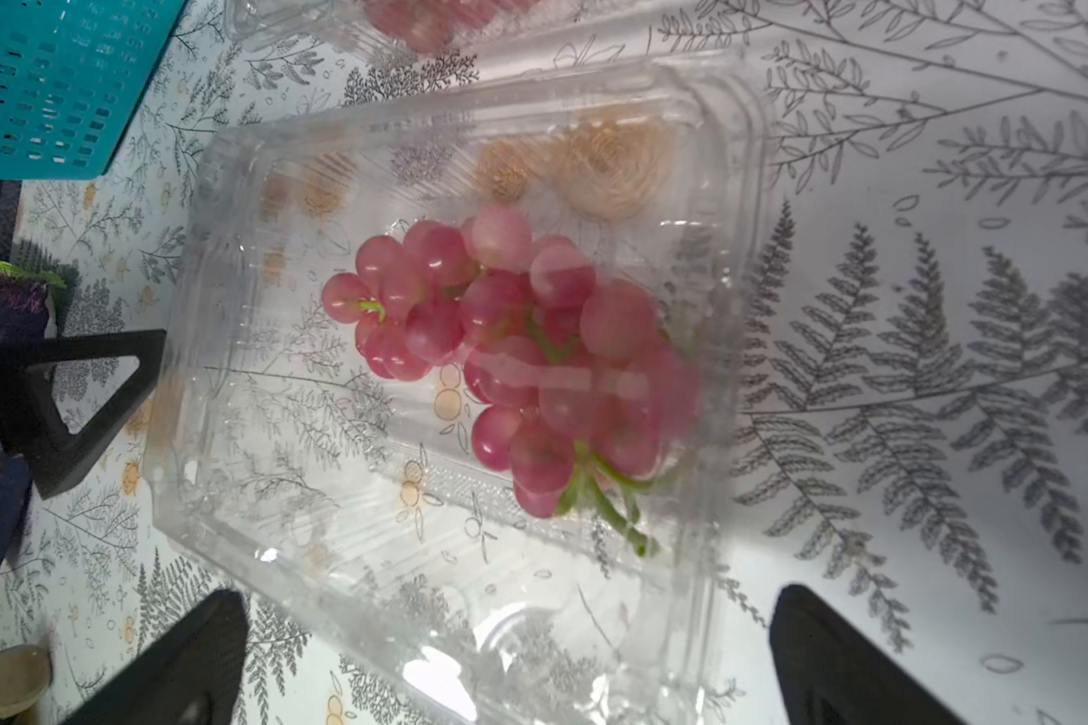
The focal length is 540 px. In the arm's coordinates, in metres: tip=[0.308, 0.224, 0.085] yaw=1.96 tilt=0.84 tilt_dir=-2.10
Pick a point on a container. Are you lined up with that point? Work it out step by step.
Container: at (315, 475)
Where the gripper would land, going straight down: (646, 539)
Offset right in the picture ~ -0.151 m
Offset up in the picture ~ 0.007 m
Picture right, in the arm's axes = (cos(yaw), sin(yaw)) = (cos(1.96), sin(1.96)) = (-0.379, 0.925)
Picture up, in the arm's axes = (-sin(yaw), cos(yaw)) = (-0.925, -0.379)
Move = offset right * picture right + offset up * picture up = -0.151 * (-0.379, 0.925) + 0.007 * (-0.925, -0.379) = (0.051, -0.142) m
Goal = tip + move = (0.308, 0.224) + (0.051, -0.142) = (0.359, 0.082) m
Length of the move = sqrt(0.051**2 + (-0.142)**2) = 0.151 m
Lined up (within 0.02 m)? 0.151 >= 0.02, so no
